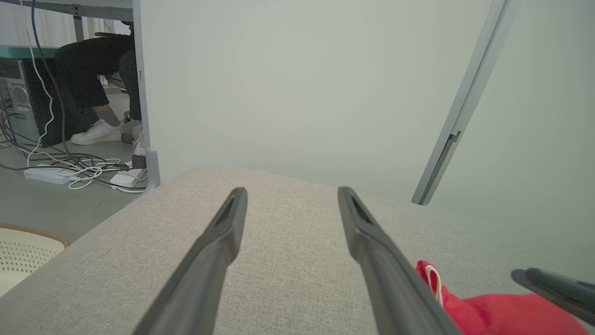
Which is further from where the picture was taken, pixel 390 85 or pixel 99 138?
pixel 99 138

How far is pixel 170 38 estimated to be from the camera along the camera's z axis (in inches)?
27.12

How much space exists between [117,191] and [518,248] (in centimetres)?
140.2

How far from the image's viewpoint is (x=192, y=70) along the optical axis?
28.27 inches

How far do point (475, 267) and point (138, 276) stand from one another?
0.424 m

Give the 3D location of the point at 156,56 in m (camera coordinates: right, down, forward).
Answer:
(-0.458, -0.392, 0.718)

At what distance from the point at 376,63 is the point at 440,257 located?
0.544 meters

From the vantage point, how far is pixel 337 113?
710 millimetres

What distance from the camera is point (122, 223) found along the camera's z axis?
0.310 meters

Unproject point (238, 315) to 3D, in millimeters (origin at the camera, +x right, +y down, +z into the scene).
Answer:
(-56, 128, 210)

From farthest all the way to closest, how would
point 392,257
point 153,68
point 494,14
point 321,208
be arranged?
point 153,68
point 494,14
point 321,208
point 392,257

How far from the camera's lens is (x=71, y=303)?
0.201 meters

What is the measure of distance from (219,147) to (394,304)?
2.715 ft

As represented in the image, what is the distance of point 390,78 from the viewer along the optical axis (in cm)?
65.1

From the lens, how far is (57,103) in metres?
1.034

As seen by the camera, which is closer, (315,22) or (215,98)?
(315,22)

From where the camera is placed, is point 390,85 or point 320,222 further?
point 390,85

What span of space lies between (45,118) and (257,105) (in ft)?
3.591

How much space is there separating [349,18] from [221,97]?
443 millimetres

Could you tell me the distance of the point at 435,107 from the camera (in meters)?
0.664

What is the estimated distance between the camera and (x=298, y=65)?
2.202 ft

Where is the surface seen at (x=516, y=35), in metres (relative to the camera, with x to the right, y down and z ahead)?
(0.583, -0.381, 0.571)

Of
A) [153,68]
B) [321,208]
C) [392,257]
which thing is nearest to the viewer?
[392,257]
